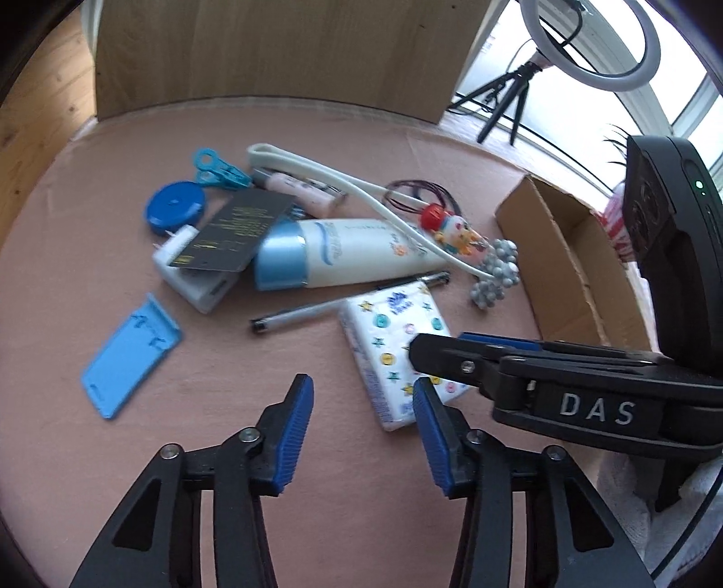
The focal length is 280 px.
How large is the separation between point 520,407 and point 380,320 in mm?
92

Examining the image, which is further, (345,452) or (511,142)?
(511,142)

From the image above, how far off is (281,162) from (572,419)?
0.23 m

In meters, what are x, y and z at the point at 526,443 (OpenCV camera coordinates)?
(0.127, 0.105, 0.170)

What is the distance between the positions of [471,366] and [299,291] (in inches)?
4.45

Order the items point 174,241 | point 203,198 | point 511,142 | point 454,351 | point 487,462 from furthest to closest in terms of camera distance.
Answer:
point 511,142, point 203,198, point 174,241, point 454,351, point 487,462

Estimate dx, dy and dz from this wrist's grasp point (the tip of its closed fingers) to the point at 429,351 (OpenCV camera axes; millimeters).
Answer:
(31, -15, -4)

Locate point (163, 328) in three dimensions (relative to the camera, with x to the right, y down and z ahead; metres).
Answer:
(-0.119, 0.012, 0.134)

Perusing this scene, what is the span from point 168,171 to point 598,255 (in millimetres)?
505

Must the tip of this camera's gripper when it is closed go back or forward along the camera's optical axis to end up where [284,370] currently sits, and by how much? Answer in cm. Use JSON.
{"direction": "forward", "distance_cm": 1.9}

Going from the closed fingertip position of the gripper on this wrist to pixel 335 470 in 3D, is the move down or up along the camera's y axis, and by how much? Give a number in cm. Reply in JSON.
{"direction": "down", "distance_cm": 5.4}

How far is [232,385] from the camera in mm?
138

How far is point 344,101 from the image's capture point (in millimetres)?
314

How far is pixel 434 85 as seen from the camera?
303 mm

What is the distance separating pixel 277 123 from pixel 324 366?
0.882ft

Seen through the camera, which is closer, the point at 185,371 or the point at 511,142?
the point at 185,371

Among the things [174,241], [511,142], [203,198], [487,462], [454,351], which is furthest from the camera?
[511,142]

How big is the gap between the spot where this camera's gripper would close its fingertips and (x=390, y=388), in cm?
1.6

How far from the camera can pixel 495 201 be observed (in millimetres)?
294

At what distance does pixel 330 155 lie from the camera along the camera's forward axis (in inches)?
9.59

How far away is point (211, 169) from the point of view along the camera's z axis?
0.559ft

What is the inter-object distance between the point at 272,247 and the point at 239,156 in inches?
5.60

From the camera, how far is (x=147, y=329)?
0.13 metres

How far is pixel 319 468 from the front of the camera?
0.13 metres

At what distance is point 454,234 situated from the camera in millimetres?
193

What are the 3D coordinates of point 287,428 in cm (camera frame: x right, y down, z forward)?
(-2.5, 3.9, 8.3)

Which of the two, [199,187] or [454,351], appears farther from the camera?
[199,187]
